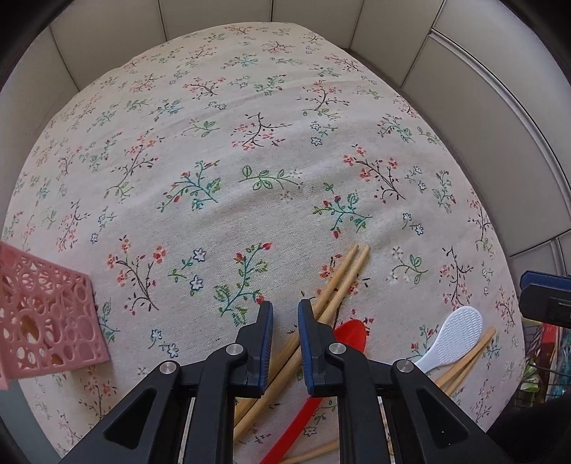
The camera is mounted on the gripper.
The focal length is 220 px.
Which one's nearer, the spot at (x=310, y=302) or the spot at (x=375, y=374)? the spot at (x=375, y=374)
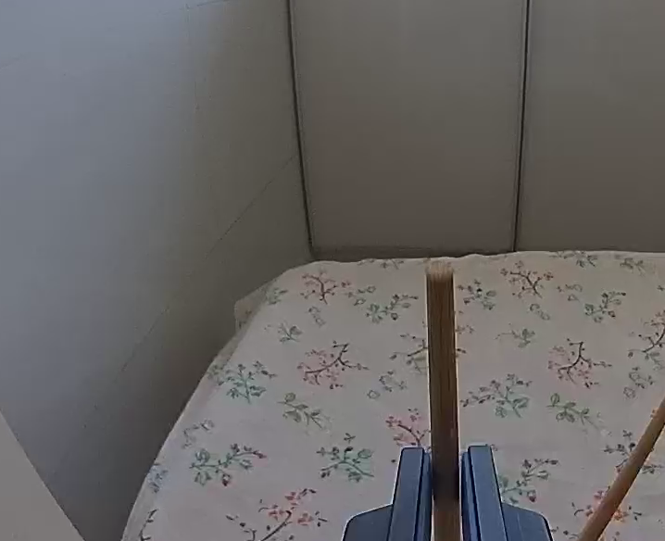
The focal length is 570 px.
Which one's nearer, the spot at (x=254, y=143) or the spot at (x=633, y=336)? the spot at (x=633, y=336)
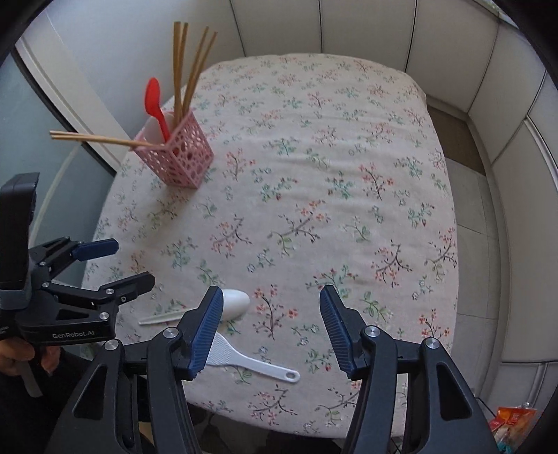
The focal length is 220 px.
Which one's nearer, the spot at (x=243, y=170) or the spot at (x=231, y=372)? the spot at (x=231, y=372)
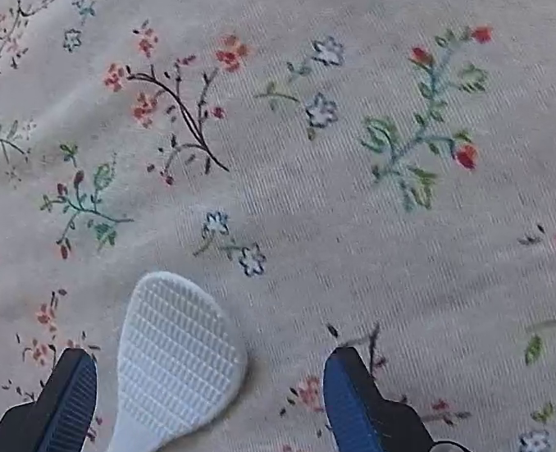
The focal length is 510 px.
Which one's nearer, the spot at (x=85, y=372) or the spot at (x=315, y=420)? the spot at (x=85, y=372)
